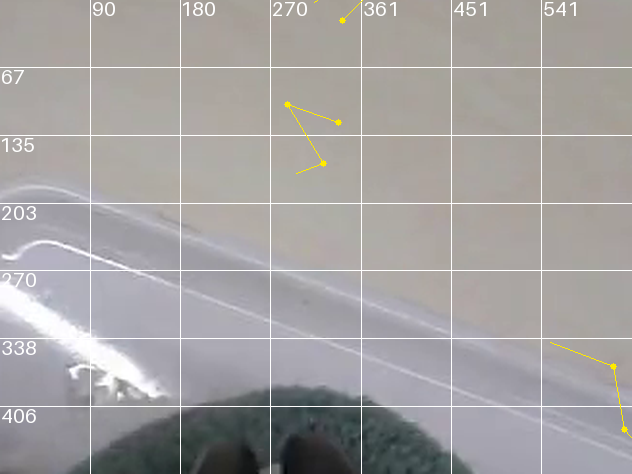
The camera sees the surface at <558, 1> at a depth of 0.341 m.
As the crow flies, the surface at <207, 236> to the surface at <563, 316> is 0.121 m.
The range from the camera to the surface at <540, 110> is 0.334 m.
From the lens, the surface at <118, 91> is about 0.321 m away.
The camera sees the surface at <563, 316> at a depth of 0.323 m.
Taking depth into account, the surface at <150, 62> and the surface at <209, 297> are 0.083 m apart.
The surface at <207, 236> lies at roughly 0.317 m from the camera.
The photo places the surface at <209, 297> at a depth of 0.313 m.
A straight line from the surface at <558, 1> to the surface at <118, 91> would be 0.153 m long.
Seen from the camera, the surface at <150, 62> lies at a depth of 0.324 m.
